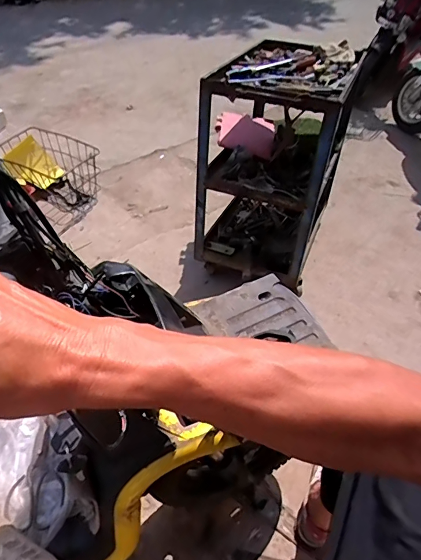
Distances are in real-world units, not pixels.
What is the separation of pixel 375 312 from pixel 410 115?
1.324 m

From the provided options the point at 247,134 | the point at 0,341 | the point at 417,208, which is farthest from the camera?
the point at 417,208

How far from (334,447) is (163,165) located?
1.940 metres

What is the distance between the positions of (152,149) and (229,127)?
0.730 meters

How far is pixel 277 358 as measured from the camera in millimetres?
284

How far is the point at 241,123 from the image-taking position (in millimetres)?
1487

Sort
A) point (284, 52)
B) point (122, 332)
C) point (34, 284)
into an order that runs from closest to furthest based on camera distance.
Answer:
point (122, 332) < point (34, 284) < point (284, 52)

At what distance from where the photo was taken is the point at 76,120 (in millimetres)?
2168

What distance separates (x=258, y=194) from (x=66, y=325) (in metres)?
1.047

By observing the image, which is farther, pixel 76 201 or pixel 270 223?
pixel 76 201

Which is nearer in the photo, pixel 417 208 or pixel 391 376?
pixel 391 376

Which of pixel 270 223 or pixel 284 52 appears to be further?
pixel 270 223

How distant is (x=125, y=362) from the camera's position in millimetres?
250

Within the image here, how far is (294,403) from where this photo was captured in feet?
0.878

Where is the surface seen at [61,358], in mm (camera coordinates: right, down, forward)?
(-85, 45, 237)

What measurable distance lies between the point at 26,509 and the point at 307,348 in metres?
0.628

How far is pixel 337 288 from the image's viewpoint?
1.548 meters

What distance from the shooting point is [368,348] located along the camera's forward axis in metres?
1.405

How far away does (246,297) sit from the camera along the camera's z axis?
696 mm

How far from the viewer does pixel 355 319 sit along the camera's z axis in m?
1.449

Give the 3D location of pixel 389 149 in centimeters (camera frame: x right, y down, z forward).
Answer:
(91.5, -66.7, 211.6)

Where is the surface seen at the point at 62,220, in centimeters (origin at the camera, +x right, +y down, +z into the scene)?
(-61.7, -24.9, 172.2)

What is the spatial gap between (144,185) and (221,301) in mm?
1359
